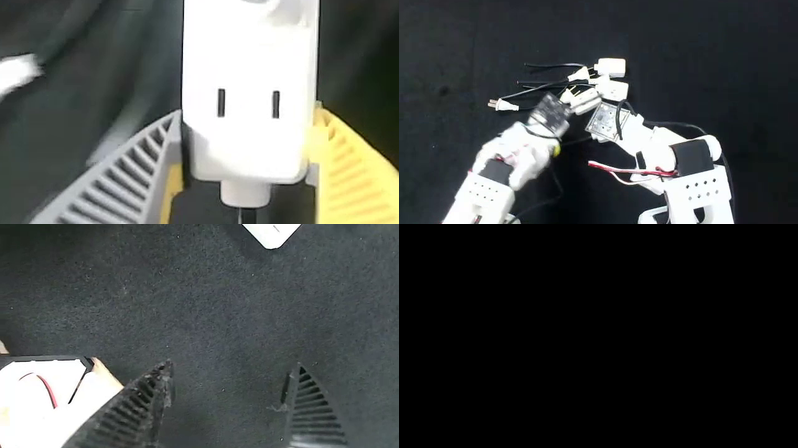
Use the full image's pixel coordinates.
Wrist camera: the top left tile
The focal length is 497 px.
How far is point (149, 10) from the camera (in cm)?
18.5
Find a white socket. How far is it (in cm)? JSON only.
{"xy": [250, 57], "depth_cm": 11.9}
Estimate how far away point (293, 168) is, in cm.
12.0
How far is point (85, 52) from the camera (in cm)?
18.8
